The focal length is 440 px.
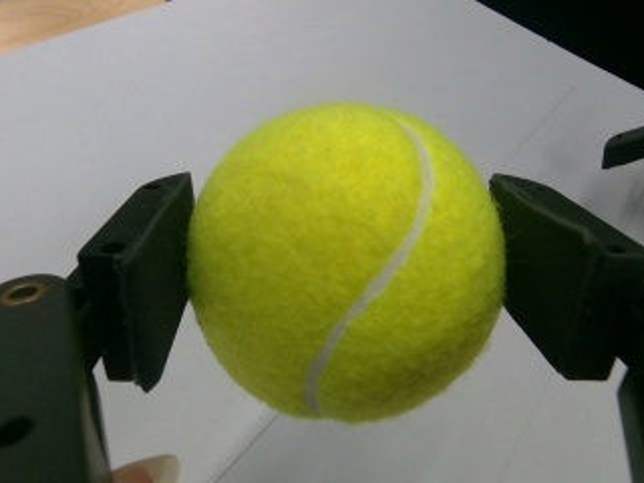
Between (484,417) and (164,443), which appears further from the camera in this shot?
(484,417)

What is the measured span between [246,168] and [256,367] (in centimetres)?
3.9

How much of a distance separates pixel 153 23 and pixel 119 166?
16.3cm

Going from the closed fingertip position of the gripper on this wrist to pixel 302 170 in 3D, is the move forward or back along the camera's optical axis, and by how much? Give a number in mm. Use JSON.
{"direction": "back", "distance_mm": 29}

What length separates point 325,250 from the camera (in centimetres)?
7.6

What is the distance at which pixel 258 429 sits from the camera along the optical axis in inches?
7.39

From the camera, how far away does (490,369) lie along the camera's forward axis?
228 millimetres

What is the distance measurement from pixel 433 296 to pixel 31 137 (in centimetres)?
27.5

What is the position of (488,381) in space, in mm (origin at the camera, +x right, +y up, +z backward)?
(84, -71, -223)

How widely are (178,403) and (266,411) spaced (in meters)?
0.039

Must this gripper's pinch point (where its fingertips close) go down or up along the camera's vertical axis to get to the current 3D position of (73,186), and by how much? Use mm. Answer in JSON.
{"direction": "up", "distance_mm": 27}

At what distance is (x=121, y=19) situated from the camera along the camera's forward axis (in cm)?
34.6

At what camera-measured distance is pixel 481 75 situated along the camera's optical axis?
39.8 cm

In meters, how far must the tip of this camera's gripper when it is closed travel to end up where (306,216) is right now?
0.031

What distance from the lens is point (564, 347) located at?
84 millimetres

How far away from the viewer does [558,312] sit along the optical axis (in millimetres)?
86

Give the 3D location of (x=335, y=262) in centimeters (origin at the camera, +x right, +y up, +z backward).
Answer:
(0.2, -0.4, -7.6)

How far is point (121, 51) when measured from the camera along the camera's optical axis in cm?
32.1

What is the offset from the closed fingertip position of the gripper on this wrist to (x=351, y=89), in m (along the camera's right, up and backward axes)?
(0.021, 0.115, -0.236)

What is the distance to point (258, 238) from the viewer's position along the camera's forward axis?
8.0 cm

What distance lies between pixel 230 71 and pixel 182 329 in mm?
211

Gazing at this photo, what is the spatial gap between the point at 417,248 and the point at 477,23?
1.550ft

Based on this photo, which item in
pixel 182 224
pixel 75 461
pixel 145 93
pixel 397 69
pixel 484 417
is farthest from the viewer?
pixel 397 69

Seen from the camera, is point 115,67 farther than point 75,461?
Yes

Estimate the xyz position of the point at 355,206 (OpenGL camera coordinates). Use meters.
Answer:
(0.006, 0.006, -0.076)

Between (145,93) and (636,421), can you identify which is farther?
(145,93)

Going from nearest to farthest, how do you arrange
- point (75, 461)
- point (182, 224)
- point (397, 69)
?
point (75, 461) → point (182, 224) → point (397, 69)
